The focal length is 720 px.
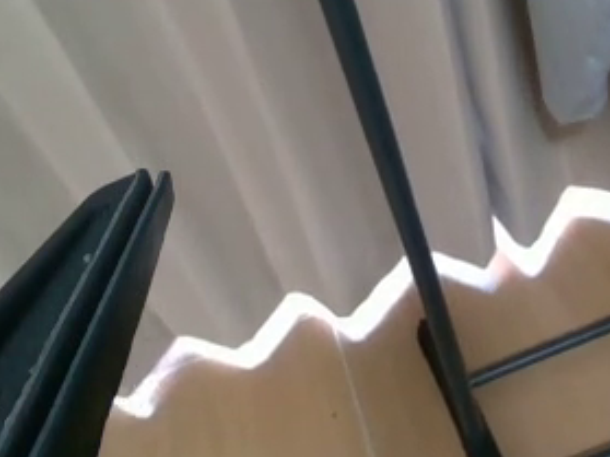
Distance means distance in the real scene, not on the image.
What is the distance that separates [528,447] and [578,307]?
210 millimetres

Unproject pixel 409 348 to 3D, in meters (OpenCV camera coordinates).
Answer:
(0.144, 0.167, 0.993)

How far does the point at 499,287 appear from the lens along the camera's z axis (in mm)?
1005

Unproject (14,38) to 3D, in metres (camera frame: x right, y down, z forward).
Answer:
(-0.283, -0.186, 0.722)

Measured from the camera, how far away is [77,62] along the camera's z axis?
734 millimetres

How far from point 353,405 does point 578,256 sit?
381mm

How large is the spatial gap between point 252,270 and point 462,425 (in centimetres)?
36.6

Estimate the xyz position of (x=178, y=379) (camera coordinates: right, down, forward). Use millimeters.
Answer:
(-191, 226, 1094)

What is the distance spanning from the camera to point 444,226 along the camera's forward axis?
988mm

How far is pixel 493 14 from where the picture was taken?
743mm

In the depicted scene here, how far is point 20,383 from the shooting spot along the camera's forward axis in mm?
101

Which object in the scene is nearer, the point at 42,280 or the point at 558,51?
the point at 42,280

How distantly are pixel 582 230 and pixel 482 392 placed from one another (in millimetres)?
293

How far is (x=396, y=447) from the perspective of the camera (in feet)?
2.971

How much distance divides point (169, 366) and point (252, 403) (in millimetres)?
159

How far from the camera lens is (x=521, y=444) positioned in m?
0.851

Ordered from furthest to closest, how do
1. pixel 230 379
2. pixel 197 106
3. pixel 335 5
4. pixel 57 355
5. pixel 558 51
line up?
1. pixel 230 379
2. pixel 197 106
3. pixel 558 51
4. pixel 335 5
5. pixel 57 355

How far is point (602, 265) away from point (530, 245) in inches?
4.08

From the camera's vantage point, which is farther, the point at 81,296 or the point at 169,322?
the point at 169,322

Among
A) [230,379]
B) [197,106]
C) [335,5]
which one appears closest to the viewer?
[335,5]

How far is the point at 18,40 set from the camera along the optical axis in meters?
0.723

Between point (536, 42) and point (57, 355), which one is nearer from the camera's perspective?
point (57, 355)

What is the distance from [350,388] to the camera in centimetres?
98.5
